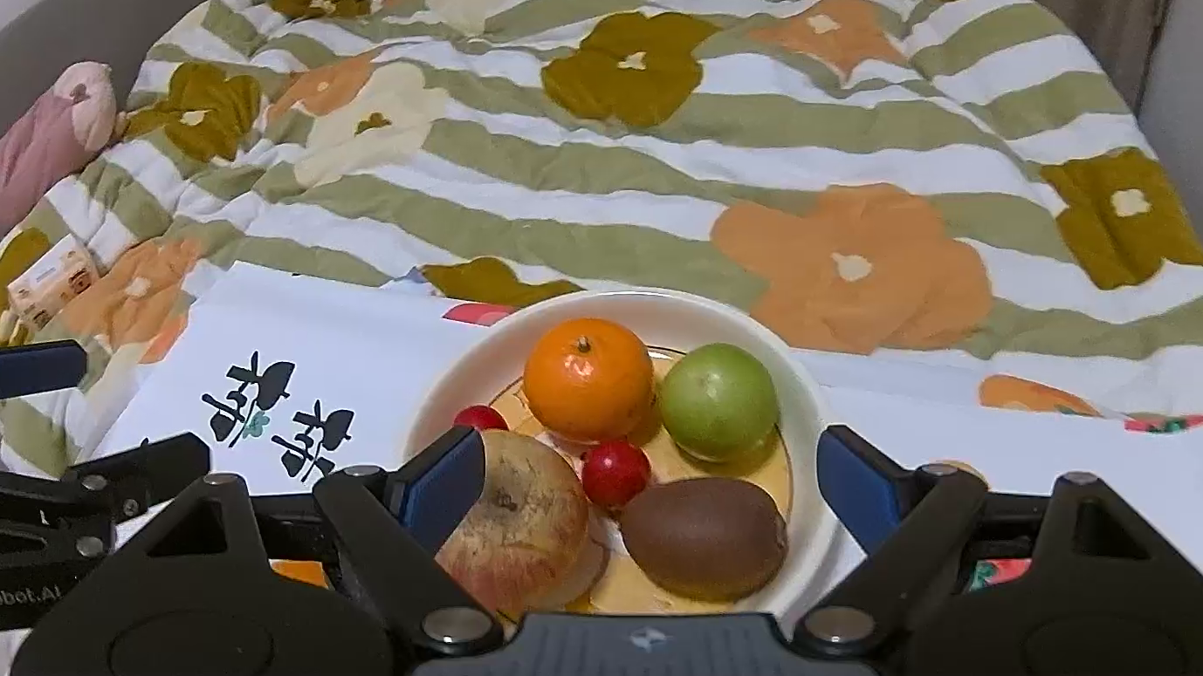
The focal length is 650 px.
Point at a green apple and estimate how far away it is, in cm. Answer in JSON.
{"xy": [720, 413], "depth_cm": 27.4}
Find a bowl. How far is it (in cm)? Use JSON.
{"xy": [671, 322], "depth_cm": 33.6}
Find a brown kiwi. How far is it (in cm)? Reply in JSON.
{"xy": [711, 538], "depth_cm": 23.7}
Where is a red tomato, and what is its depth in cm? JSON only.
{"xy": [614, 467], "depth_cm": 26.8}
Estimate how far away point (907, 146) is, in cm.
69.6
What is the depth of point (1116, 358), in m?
0.482
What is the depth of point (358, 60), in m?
1.050
